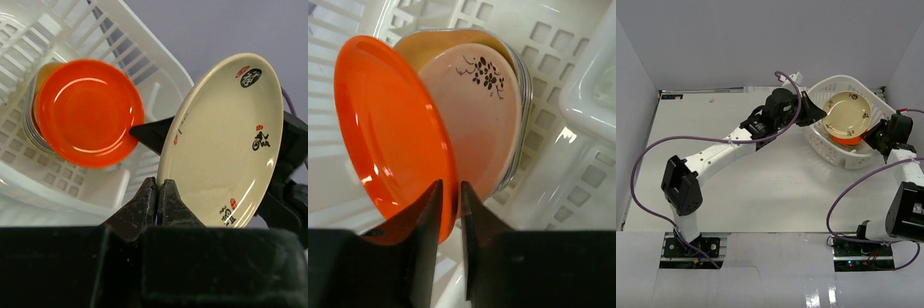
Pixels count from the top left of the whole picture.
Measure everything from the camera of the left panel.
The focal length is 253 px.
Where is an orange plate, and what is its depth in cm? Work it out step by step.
Pixel: (88, 113)
Edges: (50, 74), (129, 153)
Span in the image = sqrt((129 - 50)**2 + (153 - 74)**2) = 112 px
Real span ~ 15.7 cm
Depth = focal length * real span / span in the image = 253 * 15.7 / 112 = 35.5 cm
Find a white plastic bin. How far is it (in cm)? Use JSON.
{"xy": [8, 38], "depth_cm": 39.9}
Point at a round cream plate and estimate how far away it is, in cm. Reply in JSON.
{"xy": [226, 141], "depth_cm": 20.3}
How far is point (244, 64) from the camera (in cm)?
16.7
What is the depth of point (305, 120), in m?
0.485
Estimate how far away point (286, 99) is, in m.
0.488
